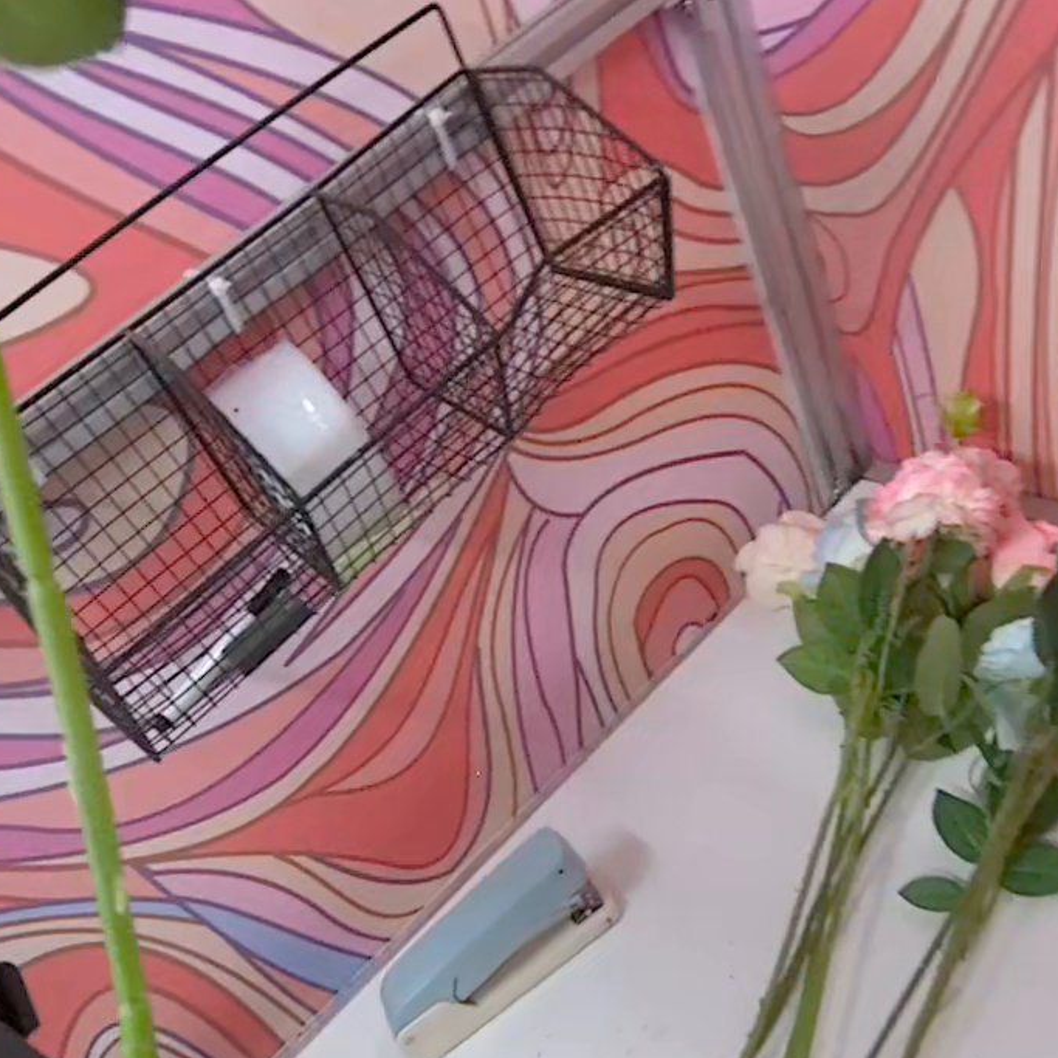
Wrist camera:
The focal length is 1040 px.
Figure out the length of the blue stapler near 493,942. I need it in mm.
142 mm.
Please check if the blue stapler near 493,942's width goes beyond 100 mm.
No.
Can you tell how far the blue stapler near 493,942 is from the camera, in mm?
609 mm.
